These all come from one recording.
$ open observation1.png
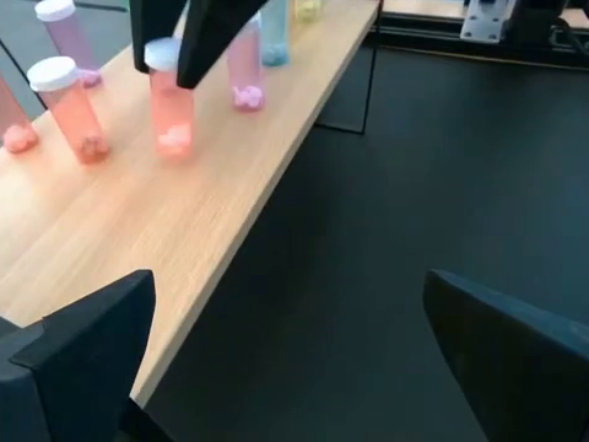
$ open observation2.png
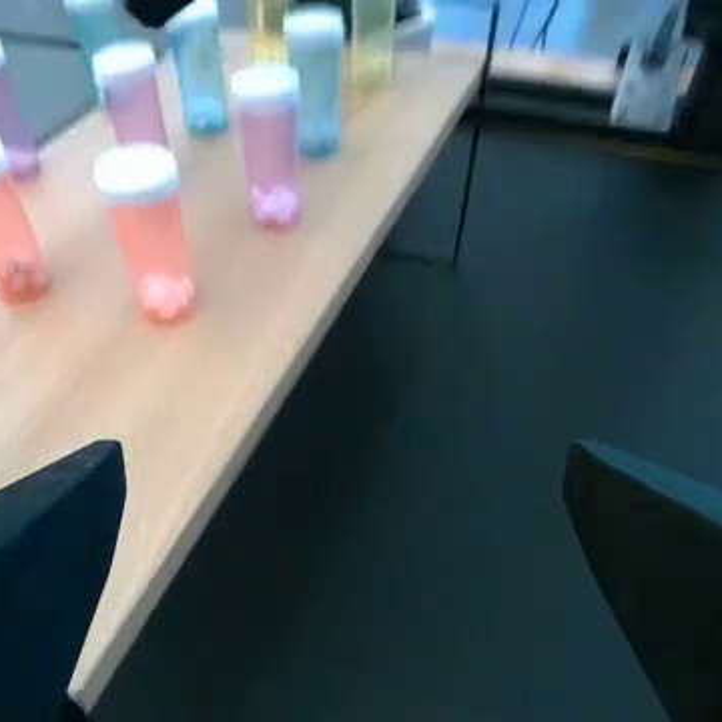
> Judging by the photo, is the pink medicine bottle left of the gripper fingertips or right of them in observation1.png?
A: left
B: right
A
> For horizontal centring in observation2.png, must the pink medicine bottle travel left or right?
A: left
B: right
B
